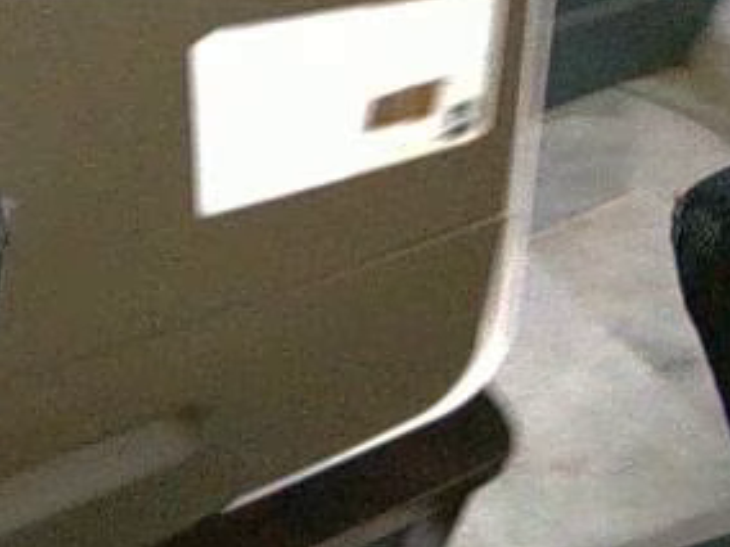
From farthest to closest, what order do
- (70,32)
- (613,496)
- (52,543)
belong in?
(613,496) → (52,543) → (70,32)

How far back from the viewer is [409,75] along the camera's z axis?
11.63 inches

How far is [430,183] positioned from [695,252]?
219mm

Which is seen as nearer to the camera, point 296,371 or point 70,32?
point 70,32

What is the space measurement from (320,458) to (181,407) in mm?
67

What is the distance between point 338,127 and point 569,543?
75.2 cm

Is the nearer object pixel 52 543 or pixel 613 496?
pixel 52 543

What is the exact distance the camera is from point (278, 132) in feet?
0.914

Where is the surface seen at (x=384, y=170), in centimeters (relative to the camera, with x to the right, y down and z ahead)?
(0.5, -3.0, 30.8)

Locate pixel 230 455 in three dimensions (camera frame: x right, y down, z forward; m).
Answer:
(-0.043, 0.057, 0.336)

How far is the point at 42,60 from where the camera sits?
23.4 centimetres

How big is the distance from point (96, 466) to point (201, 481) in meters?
0.040

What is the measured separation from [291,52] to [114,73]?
0.049 m

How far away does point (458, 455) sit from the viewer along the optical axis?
0.492 m

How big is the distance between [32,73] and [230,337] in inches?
4.14

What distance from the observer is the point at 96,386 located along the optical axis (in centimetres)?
29.0

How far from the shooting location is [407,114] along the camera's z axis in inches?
11.88

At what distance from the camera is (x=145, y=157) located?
260 millimetres

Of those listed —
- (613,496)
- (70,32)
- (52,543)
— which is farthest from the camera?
(613,496)

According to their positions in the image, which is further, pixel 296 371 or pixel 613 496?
pixel 613 496

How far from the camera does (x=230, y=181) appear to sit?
0.910 feet

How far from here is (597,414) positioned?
1061mm

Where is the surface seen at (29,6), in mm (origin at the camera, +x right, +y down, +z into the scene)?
(-76, -60, 227)
